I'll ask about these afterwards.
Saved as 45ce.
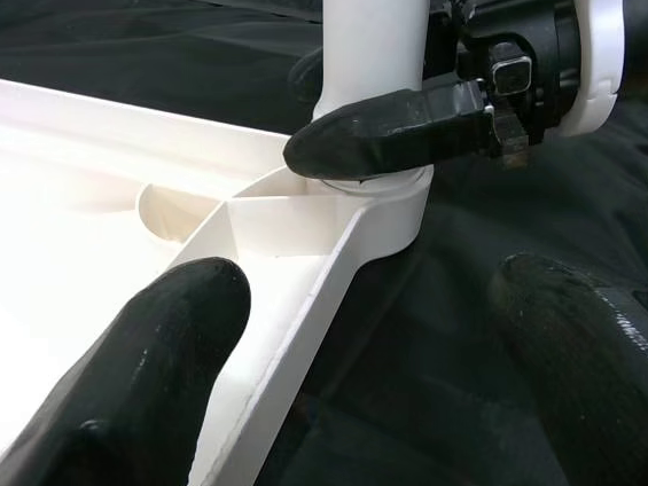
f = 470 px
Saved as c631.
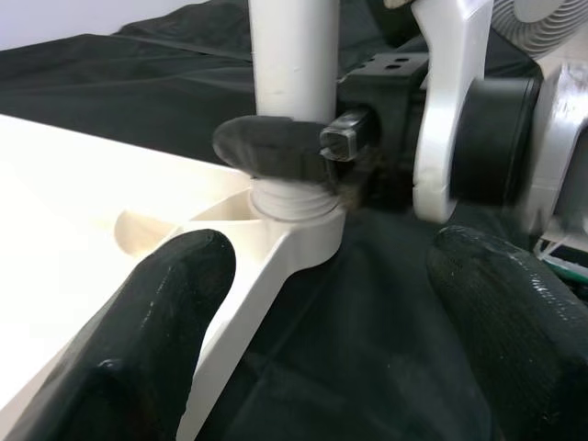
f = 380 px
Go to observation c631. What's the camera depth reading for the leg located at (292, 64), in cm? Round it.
I'd estimate 15 centimetres.

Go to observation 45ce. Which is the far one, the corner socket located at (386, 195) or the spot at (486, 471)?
I think the corner socket located at (386, 195).

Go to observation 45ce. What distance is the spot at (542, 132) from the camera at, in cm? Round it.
It's 16 centimetres away.

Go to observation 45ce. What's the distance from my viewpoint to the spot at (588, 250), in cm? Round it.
Around 22 centimetres.

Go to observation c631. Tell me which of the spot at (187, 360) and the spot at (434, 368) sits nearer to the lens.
The spot at (187, 360) is the nearer one.

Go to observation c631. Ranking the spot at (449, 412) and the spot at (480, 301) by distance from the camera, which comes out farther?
The spot at (449, 412) sits farther back.

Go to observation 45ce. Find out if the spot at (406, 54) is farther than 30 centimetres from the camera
no

